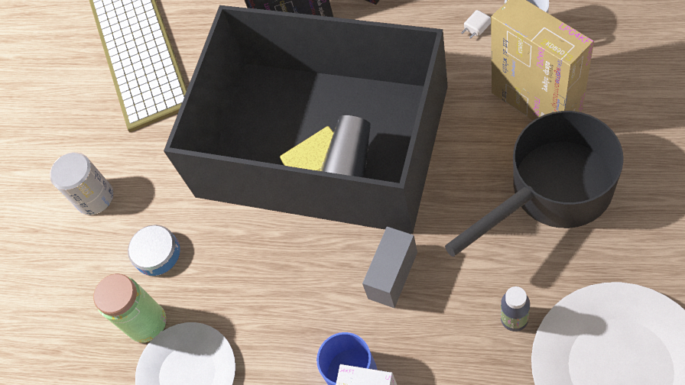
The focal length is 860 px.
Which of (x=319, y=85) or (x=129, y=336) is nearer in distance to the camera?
(x=129, y=336)

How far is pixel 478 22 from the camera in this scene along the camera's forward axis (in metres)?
1.60

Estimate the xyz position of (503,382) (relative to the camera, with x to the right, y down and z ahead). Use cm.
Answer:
(24.6, 29.0, 131.8)

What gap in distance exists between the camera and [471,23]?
5.253 ft

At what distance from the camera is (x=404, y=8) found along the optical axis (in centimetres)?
167.1

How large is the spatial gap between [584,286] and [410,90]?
47.3 cm

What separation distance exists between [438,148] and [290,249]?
1.033 feet

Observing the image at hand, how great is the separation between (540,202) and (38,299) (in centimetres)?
87.1

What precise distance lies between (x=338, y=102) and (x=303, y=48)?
117mm

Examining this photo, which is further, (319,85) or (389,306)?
(319,85)

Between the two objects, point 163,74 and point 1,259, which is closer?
point 1,259

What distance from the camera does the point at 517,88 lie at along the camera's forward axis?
1469 mm

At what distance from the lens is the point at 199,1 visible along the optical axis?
1759 millimetres

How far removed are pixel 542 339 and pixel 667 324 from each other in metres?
0.19

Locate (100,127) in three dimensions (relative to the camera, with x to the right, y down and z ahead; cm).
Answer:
(-46.4, -12.4, 165.3)

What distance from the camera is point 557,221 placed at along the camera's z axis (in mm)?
1394

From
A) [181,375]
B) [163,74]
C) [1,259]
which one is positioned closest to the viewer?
[181,375]

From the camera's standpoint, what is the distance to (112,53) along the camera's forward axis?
171.0 cm

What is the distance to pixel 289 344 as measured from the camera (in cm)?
139.8

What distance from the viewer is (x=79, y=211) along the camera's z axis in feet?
5.17

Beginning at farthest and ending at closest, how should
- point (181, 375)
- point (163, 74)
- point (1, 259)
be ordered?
point (163, 74) > point (1, 259) > point (181, 375)

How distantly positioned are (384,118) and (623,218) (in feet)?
1.47

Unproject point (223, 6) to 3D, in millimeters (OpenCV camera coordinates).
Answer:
(-209, -328, 1520)
